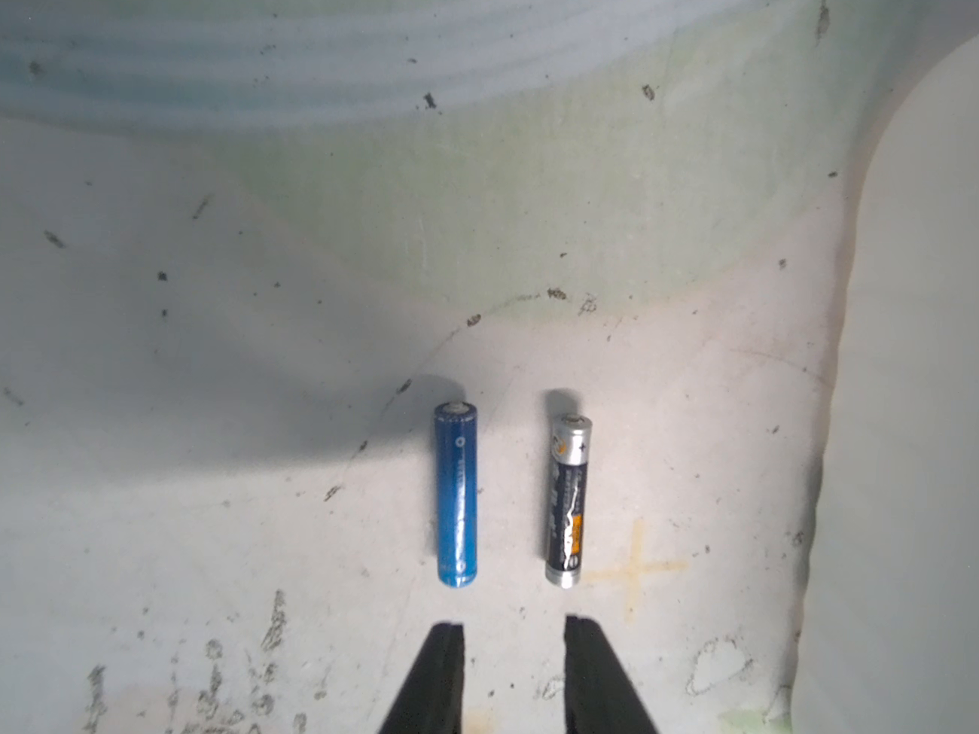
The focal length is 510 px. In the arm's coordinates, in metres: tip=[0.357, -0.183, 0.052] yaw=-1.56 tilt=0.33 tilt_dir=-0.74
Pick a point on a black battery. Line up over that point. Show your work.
Black battery: at (569, 498)
Where the gripper would land: (482, 504)
Offset right in the image ~ 0.020 m
Offset up in the image ~ 0.004 m
Image right, in the arm's axes = (cos(yaw), sin(yaw)) = (cos(-1.56), sin(-1.56)) = (0.011, -1.000)
Image up, in the arm's axes = (-sin(yaw), cos(yaw)) = (1.000, 0.011)
Move = offset right * image right + offset up * image up = 0.020 * (0.011, -1.000) + 0.004 * (1.000, 0.011) = (0.004, -0.020) m
Target = tip + move = (0.357, -0.183) + (0.004, -0.020) = (0.361, -0.203) m
Distance to move = sqrt(0.004**2 + (-0.020)**2) = 0.02040 m
Lined up before moving (within 0.02 m)? 0.02040 >= 0.02, so no
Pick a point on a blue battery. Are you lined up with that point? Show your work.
Blue battery: at (456, 495)
Where the gripper would land: (482, 504)
Offset right in the image ~ -0.008 m
Offset up in the image ~ 0.007 m
Image right, in the arm's axes = (cos(yaw), sin(yaw)) = (cos(-1.56), sin(-1.56)) = (0.011, -1.000)
Image up, in the arm's axes = (-sin(yaw), cos(yaw)) = (1.000, 0.011)
Move = offset right * image right + offset up * image up = -0.008 * (0.011, -1.000) + 0.007 * (1.000, 0.011) = (0.007, 0.008) m
Target = tip + move = (0.357, -0.183) + (0.007, 0.008) = (0.364, -0.175) m
Distance to move = sqrt(0.007**2 + 0.008**2) = 0.011 m
Lined up (within 0.02 m)? 0.011 < 0.02, so yes
